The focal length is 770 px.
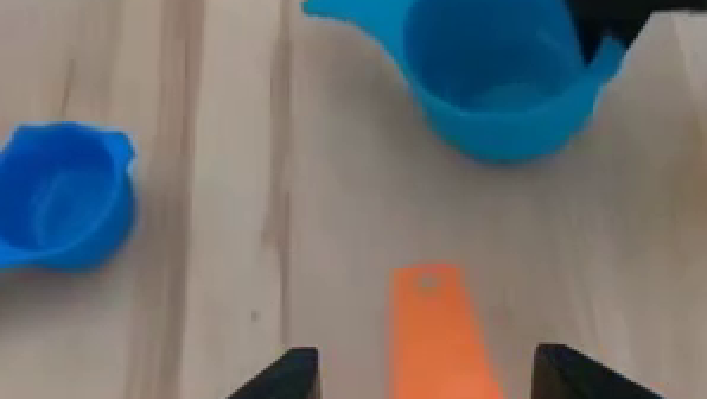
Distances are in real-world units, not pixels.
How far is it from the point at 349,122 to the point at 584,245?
12.3 cm

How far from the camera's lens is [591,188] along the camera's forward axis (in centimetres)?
33.8

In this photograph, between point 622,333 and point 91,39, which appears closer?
point 622,333

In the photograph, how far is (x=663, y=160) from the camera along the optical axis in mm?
339

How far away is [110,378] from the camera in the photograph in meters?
0.328

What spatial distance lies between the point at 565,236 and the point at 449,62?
0.093m

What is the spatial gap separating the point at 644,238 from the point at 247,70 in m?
0.205

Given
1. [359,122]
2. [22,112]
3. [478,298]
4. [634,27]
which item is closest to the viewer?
[634,27]

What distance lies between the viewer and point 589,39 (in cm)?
30.4

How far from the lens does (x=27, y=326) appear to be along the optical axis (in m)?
0.344

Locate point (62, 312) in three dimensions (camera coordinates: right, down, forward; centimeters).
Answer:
(-13.2, 5.2, 34.6)

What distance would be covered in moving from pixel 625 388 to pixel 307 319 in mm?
248

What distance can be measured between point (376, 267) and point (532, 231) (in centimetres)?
7.0

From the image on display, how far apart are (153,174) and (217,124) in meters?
0.039

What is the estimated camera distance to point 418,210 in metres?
0.344

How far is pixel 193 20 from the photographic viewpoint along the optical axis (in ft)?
1.343

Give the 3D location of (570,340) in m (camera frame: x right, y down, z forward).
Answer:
(0.088, 0.058, 0.310)

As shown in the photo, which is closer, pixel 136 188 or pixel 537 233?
pixel 537 233

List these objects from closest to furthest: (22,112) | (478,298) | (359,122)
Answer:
(478,298), (359,122), (22,112)

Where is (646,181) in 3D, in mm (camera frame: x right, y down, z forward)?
(128, -7, 336)

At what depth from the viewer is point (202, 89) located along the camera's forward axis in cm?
38.9

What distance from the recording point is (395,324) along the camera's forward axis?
0.293m

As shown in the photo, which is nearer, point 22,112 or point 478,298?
point 478,298
